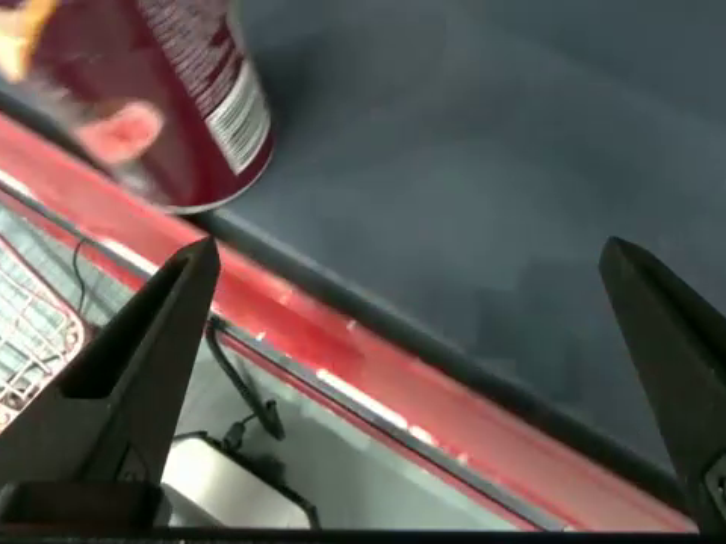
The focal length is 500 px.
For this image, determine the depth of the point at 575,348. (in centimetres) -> Around 17 centimetres.
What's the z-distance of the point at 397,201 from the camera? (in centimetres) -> 19 centimetres.
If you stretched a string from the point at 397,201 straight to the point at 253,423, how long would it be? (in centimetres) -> Estimated: 102 centimetres.
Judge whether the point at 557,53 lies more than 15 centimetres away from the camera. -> Yes
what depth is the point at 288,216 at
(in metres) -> 0.19 metres, roughly.
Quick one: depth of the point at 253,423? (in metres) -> It's 1.11 metres away.
